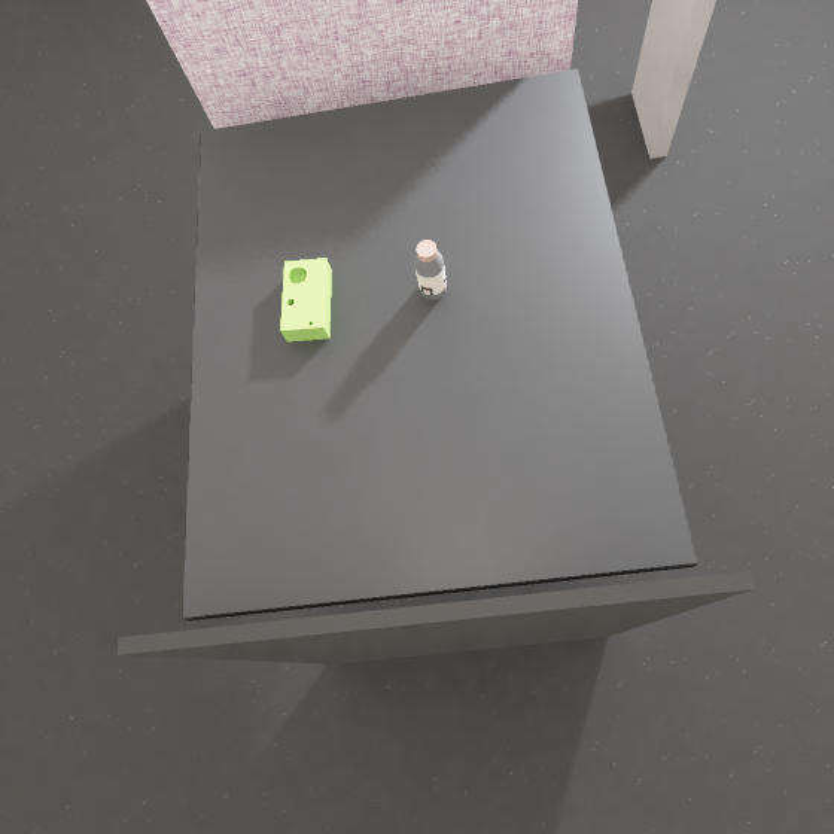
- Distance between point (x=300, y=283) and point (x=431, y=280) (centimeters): 22 centimeters
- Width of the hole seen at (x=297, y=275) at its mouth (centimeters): 3 centimeters
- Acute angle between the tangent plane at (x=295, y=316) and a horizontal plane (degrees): 0 degrees
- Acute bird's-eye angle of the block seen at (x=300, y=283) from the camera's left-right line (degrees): 89 degrees
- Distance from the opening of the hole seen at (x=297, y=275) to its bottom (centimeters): 2 centimeters
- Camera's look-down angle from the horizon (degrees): 68 degrees
